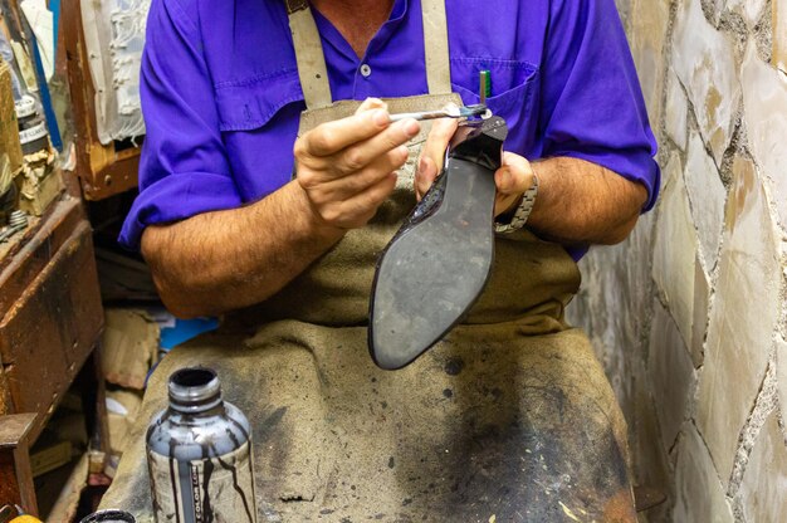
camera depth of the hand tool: 4.7 ft
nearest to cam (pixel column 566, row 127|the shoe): the shoe
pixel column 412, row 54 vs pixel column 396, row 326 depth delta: 1.0 ft
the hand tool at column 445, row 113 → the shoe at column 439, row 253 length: 0.5 ft
